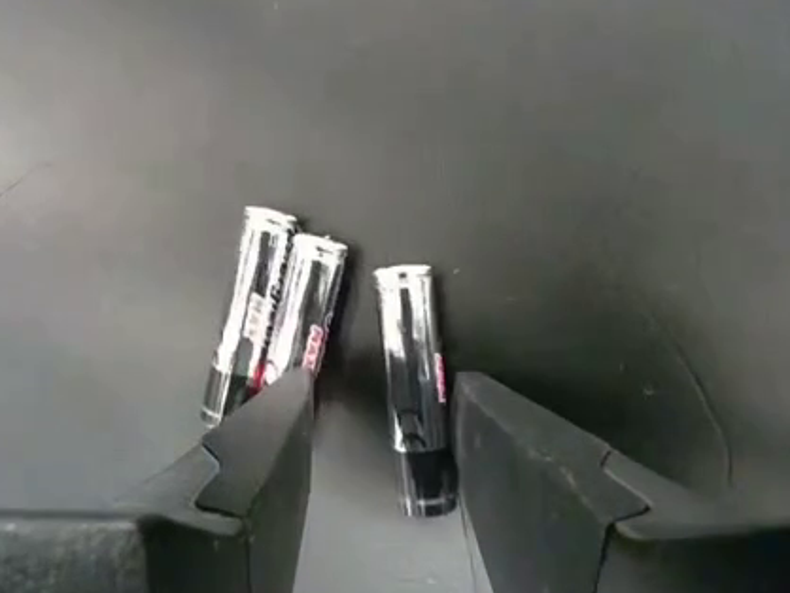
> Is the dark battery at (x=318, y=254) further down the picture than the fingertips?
No.
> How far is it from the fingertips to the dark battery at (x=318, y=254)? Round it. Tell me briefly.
Approximately 0.03 metres.
